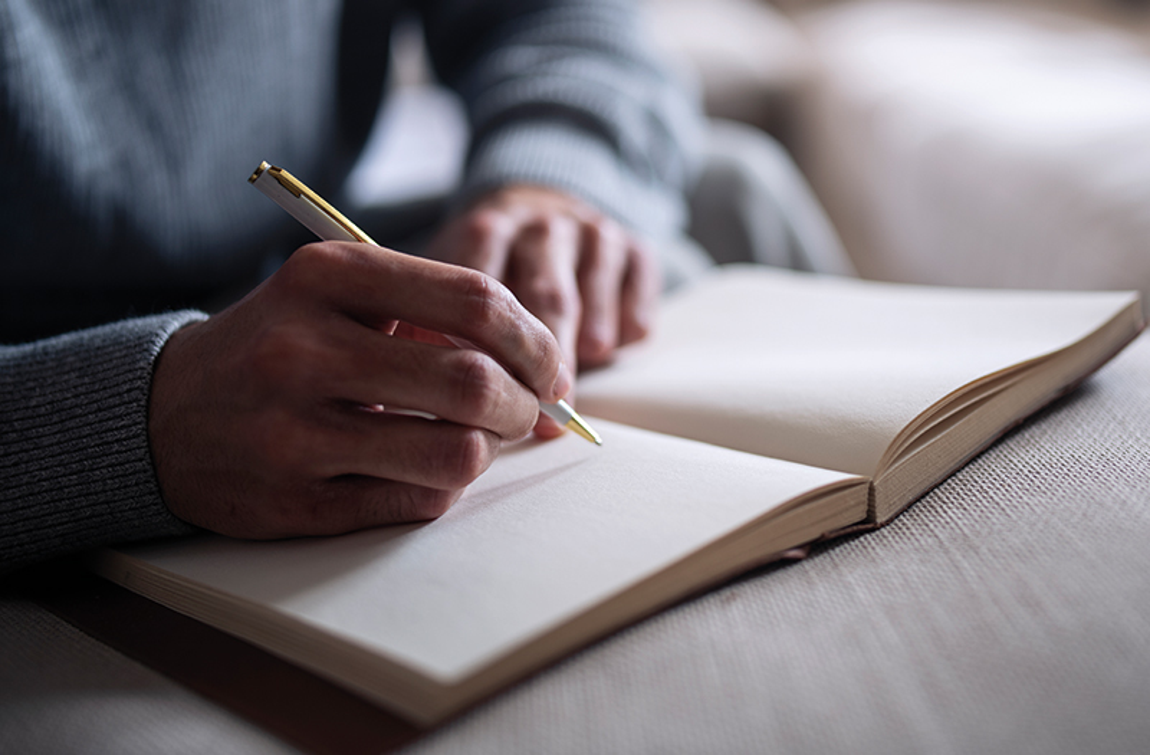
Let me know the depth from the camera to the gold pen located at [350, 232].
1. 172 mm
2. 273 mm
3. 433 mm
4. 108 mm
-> 2
